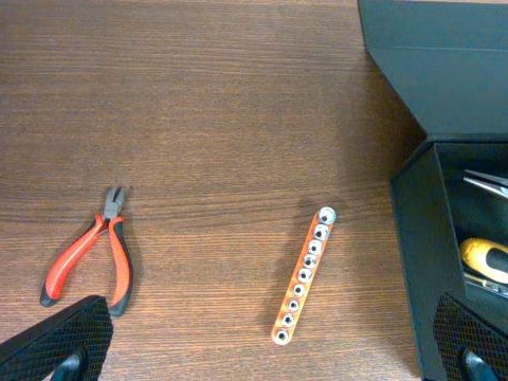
(1) In which lateral direction, left or right, does the red-handled pliers at x=108, y=220 sit relative to the gripper?
Solution: Left
(2) How far does the hand need to go straight ahead to be even with the red-handled pliers at x=108, y=220?
Solution: About 18.3 cm
